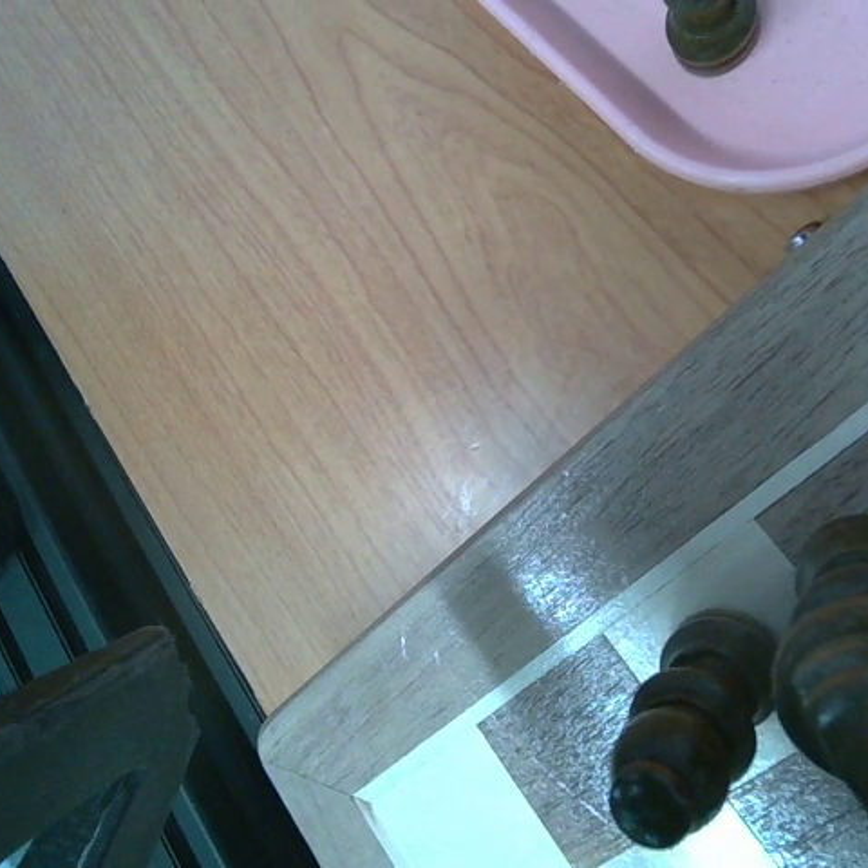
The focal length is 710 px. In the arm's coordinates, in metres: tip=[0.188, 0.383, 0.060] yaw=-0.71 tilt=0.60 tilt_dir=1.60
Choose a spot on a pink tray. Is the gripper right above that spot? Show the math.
Pink tray: pixel (845, 80)
Going straight down, the gripper lands at: (588, 637)
Gap right in the image: about 0.037 m
Gap up in the image: about 0.091 m
Image right, in the arm's axes = (cos(yaw), sin(yaw)) = (cos(-0.71), sin(-0.71)) = (0.758, -0.652)
Image up, in the arm's axes = (-sin(yaw), cos(yaw)) = (0.652, 0.758)
Move = gap right * image right + gap up * image up = 0.037 * (0.758, -0.652) + 0.091 * (0.652, 0.758) = (0.087, 0.045) m
Target = tip + move = (0.188, 0.383) + (0.087, 0.045) = (0.275, 0.428) m
Distance to move = sqrt(0.087^2 + 0.045^2) = 0.098 m
Lined up (within 0.02 m)? 0.098 >= 0.02, so no
